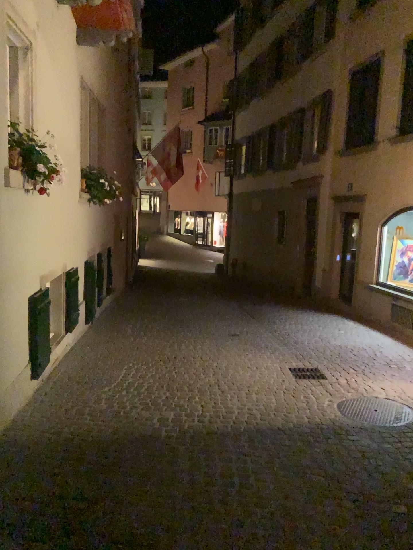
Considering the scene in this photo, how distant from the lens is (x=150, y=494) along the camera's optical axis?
112 inches

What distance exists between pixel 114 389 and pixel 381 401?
8.88 feet

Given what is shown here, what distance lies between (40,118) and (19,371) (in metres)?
2.33

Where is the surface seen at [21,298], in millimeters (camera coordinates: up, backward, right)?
(-261, -4016, -1615)

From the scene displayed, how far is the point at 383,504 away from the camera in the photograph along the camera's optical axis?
2.84 metres

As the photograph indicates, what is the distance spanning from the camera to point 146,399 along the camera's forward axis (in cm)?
443

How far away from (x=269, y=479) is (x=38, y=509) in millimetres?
1452

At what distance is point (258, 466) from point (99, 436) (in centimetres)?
127

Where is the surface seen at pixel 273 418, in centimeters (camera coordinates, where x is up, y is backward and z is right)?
(-135, -412, 61)

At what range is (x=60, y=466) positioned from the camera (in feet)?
10.2

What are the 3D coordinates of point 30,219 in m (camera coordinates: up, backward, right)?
(0.44, -4.07, -1.56)

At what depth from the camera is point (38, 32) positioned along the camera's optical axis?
14.3ft

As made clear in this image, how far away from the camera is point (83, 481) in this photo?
2.94m

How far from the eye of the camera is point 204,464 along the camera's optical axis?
3248 millimetres

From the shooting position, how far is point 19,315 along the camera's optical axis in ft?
13.0

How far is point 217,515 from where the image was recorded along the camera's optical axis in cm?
264
